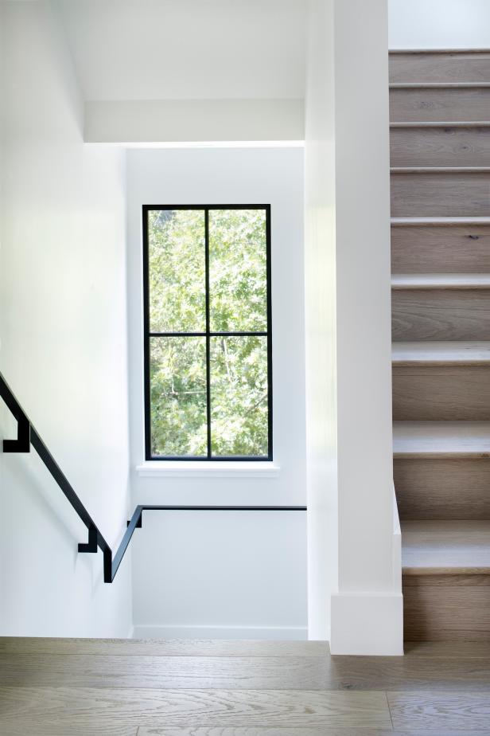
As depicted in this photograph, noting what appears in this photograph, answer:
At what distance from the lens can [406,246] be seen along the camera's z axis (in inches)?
88.6

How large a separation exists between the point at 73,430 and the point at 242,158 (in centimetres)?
242

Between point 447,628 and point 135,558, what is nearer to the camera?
point 447,628

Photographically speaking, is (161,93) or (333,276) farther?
(161,93)

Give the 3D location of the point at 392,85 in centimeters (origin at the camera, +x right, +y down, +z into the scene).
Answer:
(66, -127, 276)

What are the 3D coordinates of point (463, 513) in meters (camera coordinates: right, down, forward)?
(0.59, 0.39, 1.67)

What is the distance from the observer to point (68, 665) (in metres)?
1.36

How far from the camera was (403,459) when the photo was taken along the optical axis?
5.35ft

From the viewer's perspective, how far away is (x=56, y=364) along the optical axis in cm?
251

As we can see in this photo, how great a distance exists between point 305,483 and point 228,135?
2.47 metres

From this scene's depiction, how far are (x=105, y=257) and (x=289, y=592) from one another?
2606 millimetres

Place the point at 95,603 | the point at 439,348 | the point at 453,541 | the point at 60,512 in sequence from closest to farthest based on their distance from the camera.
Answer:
the point at 453,541, the point at 439,348, the point at 60,512, the point at 95,603

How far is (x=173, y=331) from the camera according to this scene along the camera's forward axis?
445cm

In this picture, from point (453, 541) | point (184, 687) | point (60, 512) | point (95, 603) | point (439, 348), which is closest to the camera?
point (184, 687)

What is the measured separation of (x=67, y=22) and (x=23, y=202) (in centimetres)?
98

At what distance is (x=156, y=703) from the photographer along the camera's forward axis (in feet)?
3.95

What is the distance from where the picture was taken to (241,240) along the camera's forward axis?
4.39m

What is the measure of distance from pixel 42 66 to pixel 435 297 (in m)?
1.69

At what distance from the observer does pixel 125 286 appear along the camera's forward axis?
166 inches

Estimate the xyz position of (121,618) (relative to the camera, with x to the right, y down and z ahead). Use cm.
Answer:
(-79, 160, 395)

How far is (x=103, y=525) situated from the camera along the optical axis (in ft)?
11.0

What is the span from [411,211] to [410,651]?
5.54 ft

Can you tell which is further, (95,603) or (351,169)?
(95,603)
